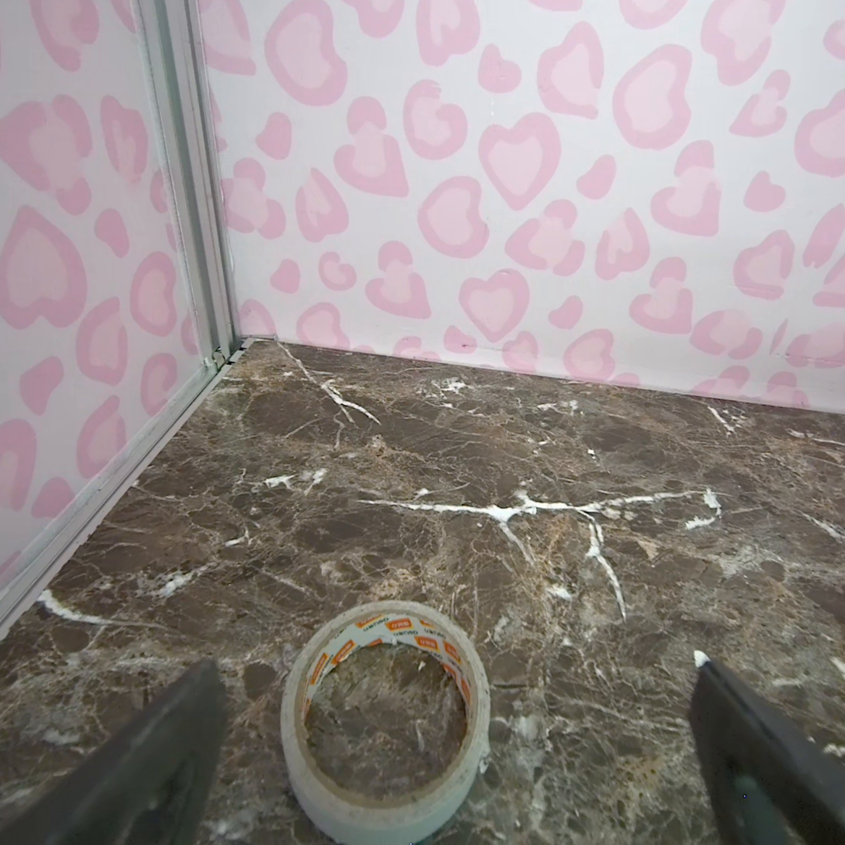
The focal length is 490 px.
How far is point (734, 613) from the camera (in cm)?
30.0
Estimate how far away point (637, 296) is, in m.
0.506
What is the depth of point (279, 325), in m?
0.544
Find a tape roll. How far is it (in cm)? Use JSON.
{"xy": [358, 819], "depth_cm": 18.3}
